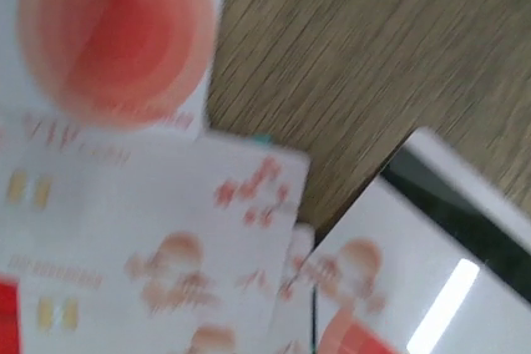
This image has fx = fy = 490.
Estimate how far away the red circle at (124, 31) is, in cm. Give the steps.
Real span ≈ 5.4 cm
Endpoints: (19, 31), (215, 31)
Span in the image = 215 − 19 = 196 px
Distance from the camera = focal length × real span / span in the image = 490 × 5.4 / 196 = 13.5 cm
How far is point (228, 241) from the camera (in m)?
0.14
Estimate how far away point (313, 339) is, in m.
0.15
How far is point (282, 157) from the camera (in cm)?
13.8
